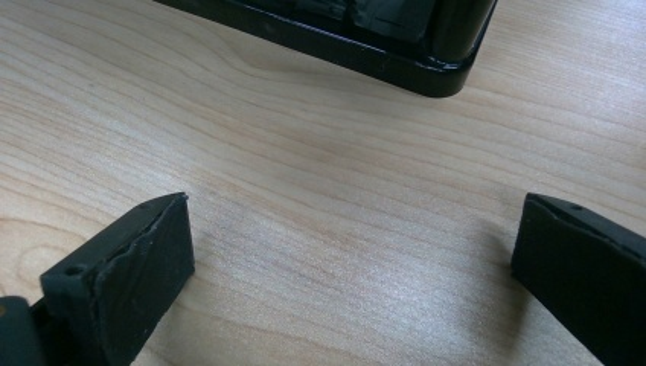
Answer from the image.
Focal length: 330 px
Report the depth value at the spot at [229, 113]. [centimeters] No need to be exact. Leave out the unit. 12
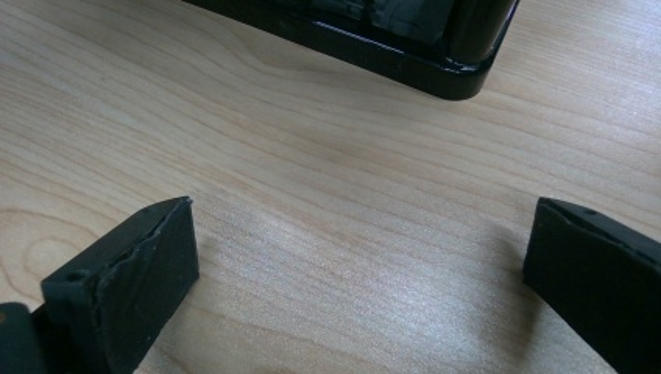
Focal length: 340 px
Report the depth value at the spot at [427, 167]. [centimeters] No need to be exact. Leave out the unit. 11
